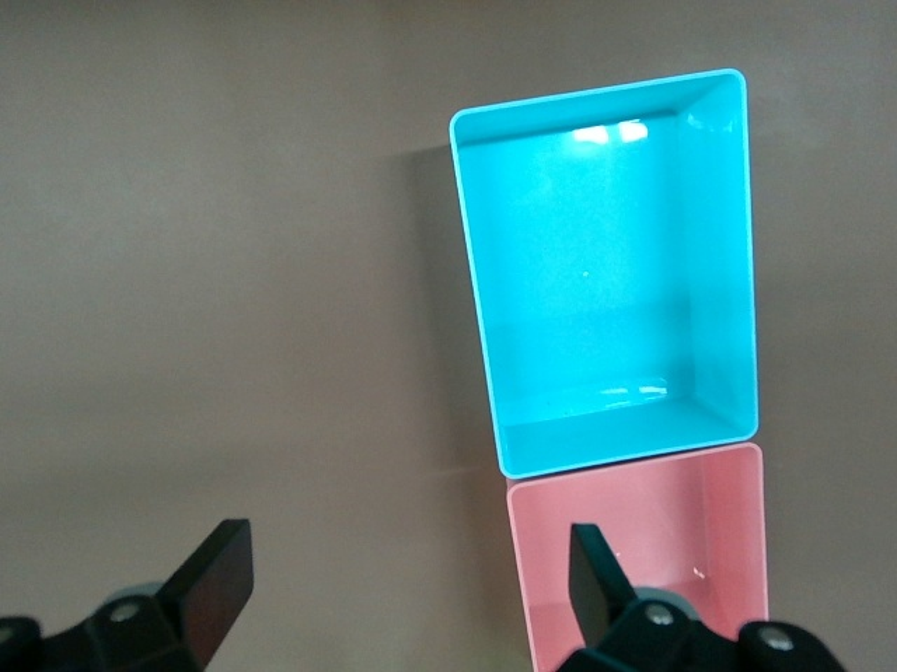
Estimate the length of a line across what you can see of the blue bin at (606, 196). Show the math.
Real size ≈ 25.1 cm
Edge pixels: (475, 295), (750, 254)
Apparent size = √((750 − 475)² + (295 − 254)²) = 278 px
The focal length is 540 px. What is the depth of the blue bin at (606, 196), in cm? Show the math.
Distance = focal length × real size ÷ apparent size = 540 × 25.1 ÷ 278 = 48.8 cm
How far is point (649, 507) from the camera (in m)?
0.608
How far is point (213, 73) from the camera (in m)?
0.502
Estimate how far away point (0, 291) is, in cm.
53.3
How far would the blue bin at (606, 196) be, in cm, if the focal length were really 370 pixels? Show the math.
Distance = focal length × real size ÷ apparent size = 370 × 25.1 ÷ 278 = 33.4 cm
